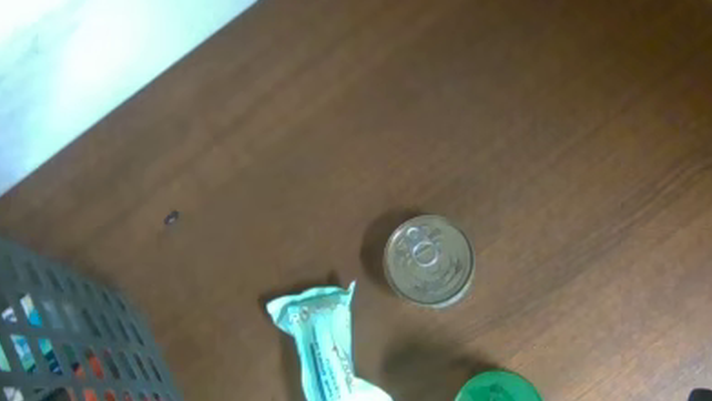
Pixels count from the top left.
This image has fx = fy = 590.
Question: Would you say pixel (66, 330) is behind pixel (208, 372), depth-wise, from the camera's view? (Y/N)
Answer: N

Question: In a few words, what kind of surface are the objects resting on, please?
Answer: A brown wood-grain surface

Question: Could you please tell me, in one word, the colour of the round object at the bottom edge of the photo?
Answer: Green

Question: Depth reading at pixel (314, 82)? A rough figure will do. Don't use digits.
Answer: sixty centimetres

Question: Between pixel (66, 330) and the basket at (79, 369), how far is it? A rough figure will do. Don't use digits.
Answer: three centimetres

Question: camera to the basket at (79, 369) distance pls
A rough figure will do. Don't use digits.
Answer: thirty-seven centimetres

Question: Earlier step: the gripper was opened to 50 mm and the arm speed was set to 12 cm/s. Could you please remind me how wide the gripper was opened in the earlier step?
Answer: The gripper was opened to 50 mm.

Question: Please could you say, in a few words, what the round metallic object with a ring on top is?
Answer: A pull-tab tin can

